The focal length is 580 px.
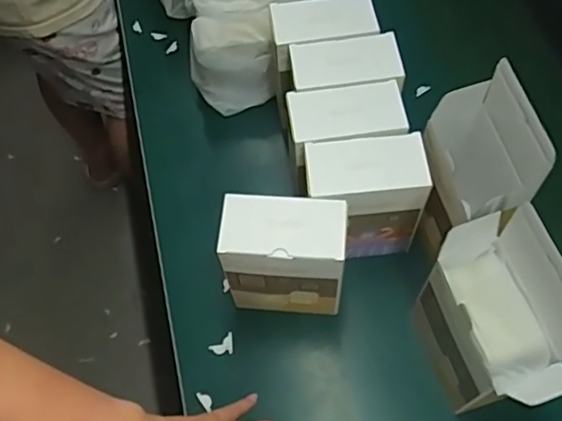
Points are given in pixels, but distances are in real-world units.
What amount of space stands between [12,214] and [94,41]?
789mm

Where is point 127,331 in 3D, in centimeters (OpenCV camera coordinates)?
(-37.8, 29.9, 144.2)

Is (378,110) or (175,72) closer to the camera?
(378,110)

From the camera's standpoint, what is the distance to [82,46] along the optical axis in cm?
99.0

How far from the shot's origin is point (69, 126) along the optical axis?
58.03 inches

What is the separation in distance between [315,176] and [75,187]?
1.194m

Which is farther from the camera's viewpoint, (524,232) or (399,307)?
(399,307)

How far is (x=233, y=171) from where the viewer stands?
80.3 centimetres

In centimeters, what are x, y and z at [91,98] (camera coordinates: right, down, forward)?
(-36.8, -21.8, 113.4)

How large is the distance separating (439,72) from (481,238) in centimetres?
38.7

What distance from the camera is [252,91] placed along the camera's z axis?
78.8cm

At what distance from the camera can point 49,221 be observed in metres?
1.591

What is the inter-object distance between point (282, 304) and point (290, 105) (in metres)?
0.222

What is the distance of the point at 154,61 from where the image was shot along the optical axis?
89.3 cm

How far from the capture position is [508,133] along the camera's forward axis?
1.802 ft

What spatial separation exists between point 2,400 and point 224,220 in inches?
9.75

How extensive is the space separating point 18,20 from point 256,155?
448 millimetres

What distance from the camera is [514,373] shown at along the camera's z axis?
0.482 m

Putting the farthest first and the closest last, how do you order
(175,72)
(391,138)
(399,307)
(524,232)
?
(175,72) → (399,307) → (391,138) → (524,232)

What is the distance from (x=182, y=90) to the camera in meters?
0.852

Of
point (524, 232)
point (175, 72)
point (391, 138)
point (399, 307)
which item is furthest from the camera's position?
point (175, 72)

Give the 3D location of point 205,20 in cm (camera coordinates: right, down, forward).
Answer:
(-9.8, -24.5, 75.1)

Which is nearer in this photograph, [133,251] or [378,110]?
[378,110]
